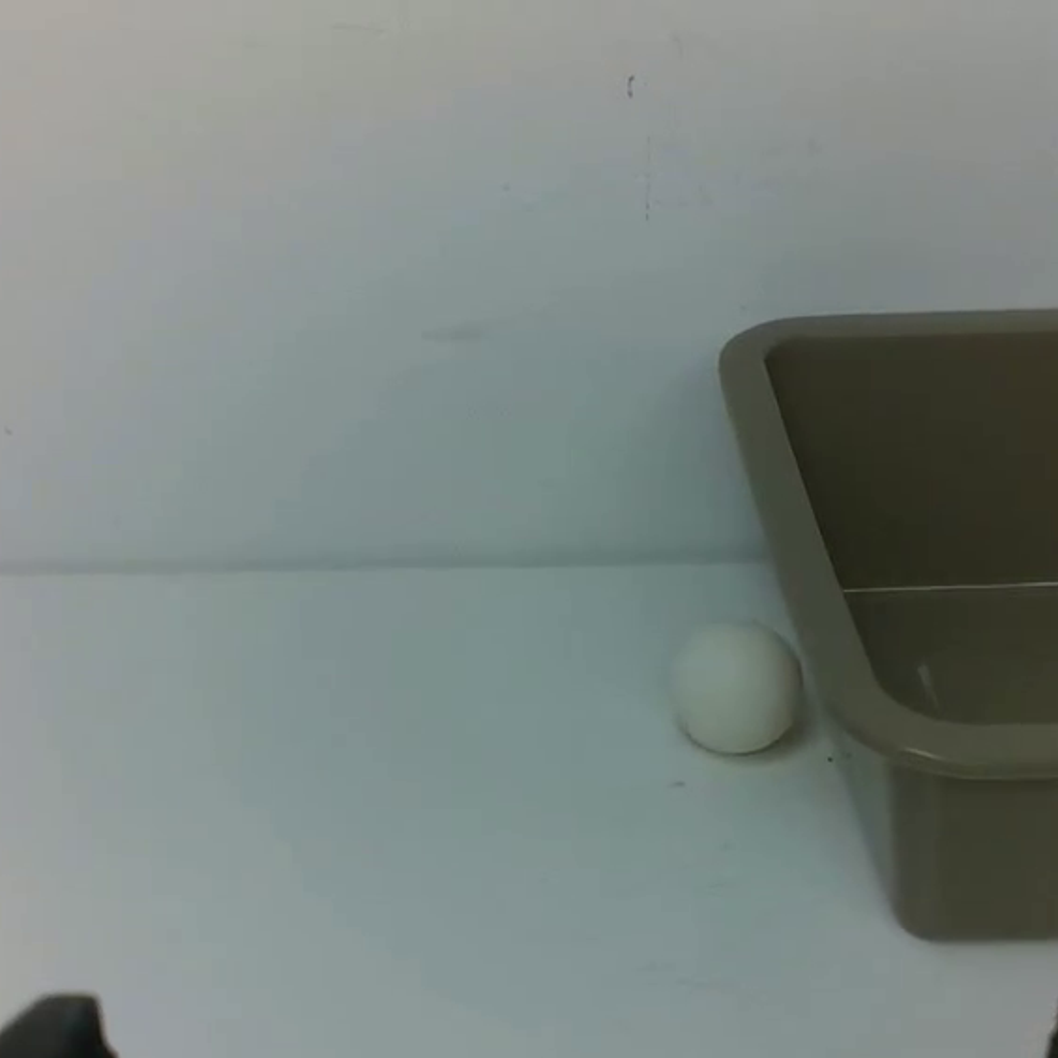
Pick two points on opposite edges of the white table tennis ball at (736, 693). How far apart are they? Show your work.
Actual span ≈ 4.0 cm
Edge pixels: (736, 624), (736, 753)
Apparent span = 753 - 624 = 129 px
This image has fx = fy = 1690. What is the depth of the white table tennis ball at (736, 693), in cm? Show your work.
Depth = focal length · actual span / apparent span = 1690 · 4.0 / 129 = 52.4 cm
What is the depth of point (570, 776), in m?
0.512
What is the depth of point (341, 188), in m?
0.519
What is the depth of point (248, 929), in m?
0.458
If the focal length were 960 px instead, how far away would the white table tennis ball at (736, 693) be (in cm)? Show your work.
Depth = focal length · actual span / apparent span = 960 · 4.0 / 129 = 29.8 cm
